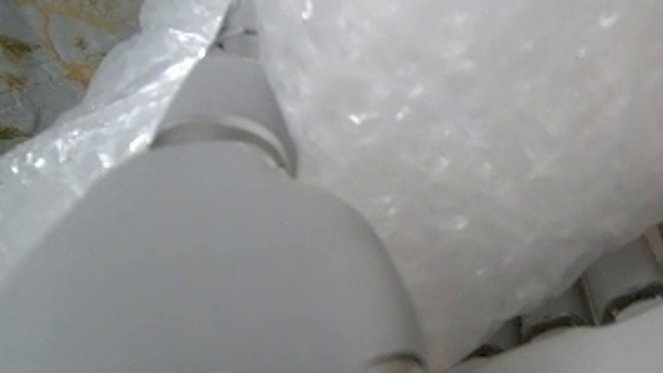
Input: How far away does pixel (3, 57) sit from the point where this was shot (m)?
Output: About 0.685 metres
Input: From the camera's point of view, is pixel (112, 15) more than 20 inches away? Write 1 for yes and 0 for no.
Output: 1
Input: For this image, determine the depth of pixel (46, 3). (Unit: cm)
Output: About 77.6 centimetres
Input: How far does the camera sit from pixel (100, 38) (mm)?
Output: About 778 millimetres
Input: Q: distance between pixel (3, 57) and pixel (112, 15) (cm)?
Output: About 16.4 centimetres
